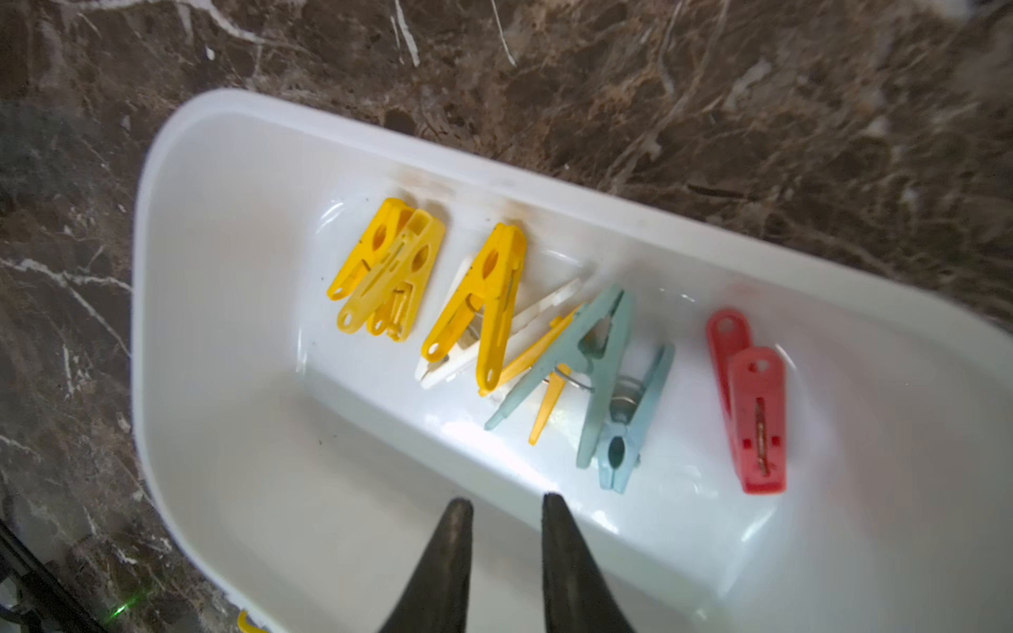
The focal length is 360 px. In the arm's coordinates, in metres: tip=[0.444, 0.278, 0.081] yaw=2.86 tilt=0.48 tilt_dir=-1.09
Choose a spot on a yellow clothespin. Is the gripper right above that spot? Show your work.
Yellow clothespin: pixel (395, 275)
Spot straight below the gripper: (552, 428)
Gap right in the image ≈ -0.059 m
Gap up in the image ≈ 0.059 m
Image right, in the arm's axes = (cos(yaw), sin(yaw)) = (cos(2.86), sin(2.86)) = (-0.961, 0.278)
Image up, in the arm's axes = (-sin(yaw), cos(yaw)) = (-0.278, -0.961)
Move = gap right · image right + gap up · image up = -0.059 · (-0.961, 0.278) + 0.059 · (-0.278, -0.961) = (0.040, -0.073) m
New position = tip + move = (0.444, 0.278) + (0.040, -0.073) = (0.484, 0.205) m
Distance to move = √(0.040² + (-0.073)²) = 0.083 m
Lined up (within 0.02 m)? 0.083 ≥ 0.02, so no
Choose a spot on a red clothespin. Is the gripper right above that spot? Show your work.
Red clothespin: pixel (747, 367)
Spot straight below the gripper: (552, 428)
Gap right in the image ≈ 0.060 m
Gap up in the image ≈ 0.037 m
Image right, in the arm's axes = (cos(yaw), sin(yaw)) = (cos(2.86), sin(2.86)) = (-0.961, 0.278)
Image up, in the arm's axes = (-sin(yaw), cos(yaw)) = (-0.278, -0.961)
Move = gap right · image right + gap up · image up = 0.060 · (-0.961, 0.278) + 0.037 · (-0.278, -0.961) = (-0.068, -0.019) m
New position = tip + move = (0.444, 0.278) + (-0.068, -0.019) = (0.376, 0.259) m
Distance to move = √((-0.068)² + (-0.019)²) = 0.071 m
Lined up (within 0.02 m)? 0.071 ≥ 0.02, so no
